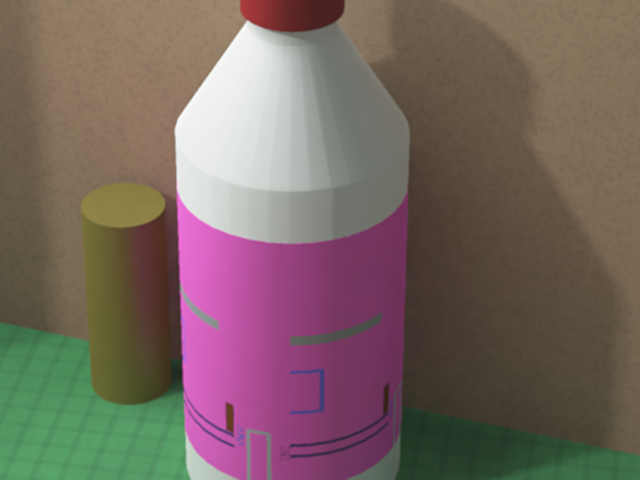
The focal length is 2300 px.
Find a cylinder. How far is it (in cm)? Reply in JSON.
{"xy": [127, 292], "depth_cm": 74.5}
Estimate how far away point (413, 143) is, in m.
0.71
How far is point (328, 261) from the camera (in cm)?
66.5
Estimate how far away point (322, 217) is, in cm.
65.7
